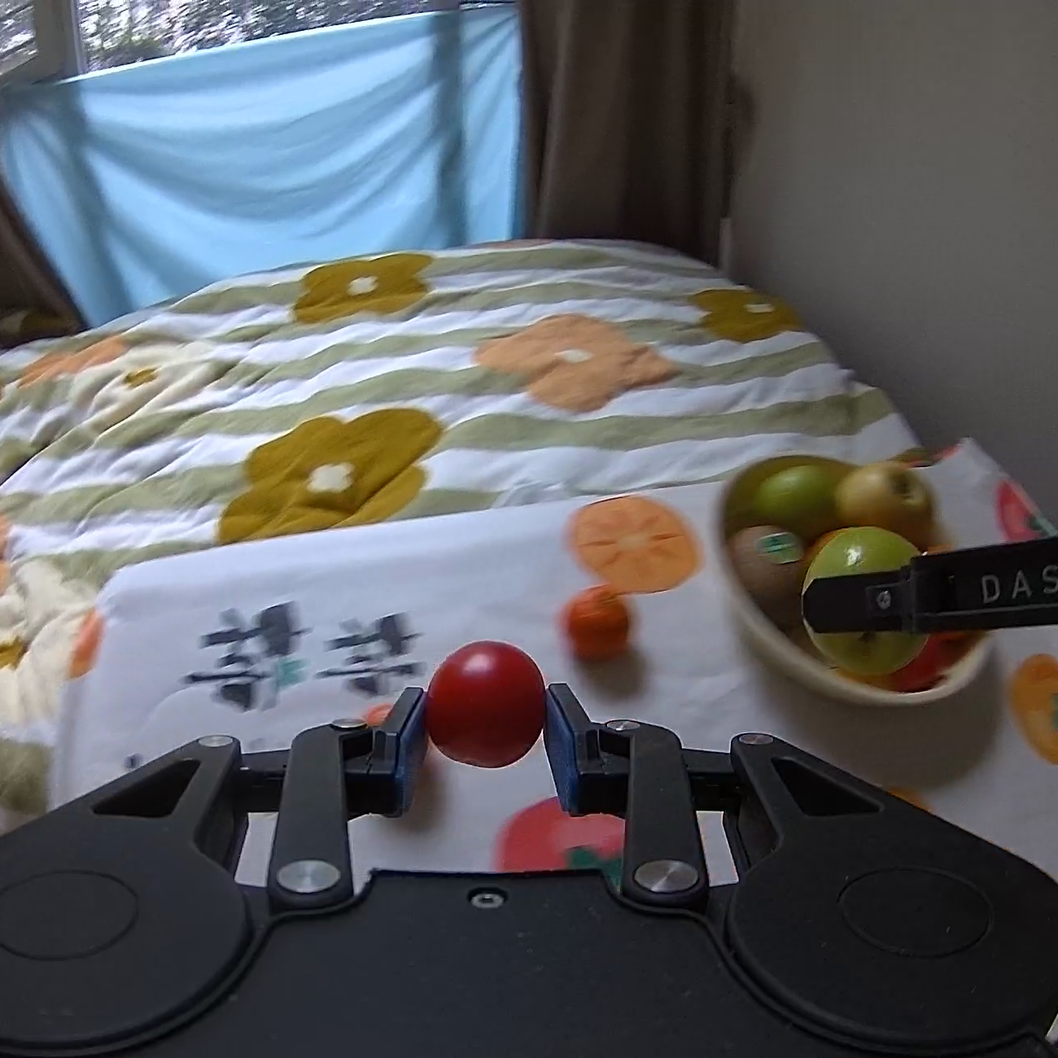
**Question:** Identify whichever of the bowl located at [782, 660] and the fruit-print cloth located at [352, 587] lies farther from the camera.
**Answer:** The fruit-print cloth

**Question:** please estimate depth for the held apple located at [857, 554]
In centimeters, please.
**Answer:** About 27.0 centimeters

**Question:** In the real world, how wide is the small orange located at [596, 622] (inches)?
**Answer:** About 1.4 inches

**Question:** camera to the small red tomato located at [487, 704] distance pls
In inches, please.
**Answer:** About 5.2 inches

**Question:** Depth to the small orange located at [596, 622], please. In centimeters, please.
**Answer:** About 29.7 centimeters

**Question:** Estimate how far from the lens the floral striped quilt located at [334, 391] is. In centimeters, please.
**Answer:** About 82.1 centimeters

